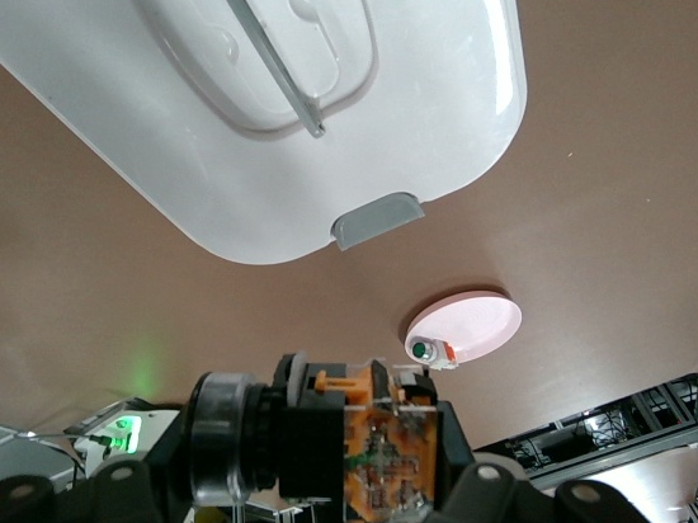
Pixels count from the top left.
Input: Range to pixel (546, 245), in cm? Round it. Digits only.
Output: 65
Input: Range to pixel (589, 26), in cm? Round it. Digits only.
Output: 42
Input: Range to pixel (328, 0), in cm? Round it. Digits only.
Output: 23
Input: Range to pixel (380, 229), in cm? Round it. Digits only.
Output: 34
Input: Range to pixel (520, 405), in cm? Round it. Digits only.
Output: 106
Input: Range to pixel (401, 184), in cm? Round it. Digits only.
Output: 32
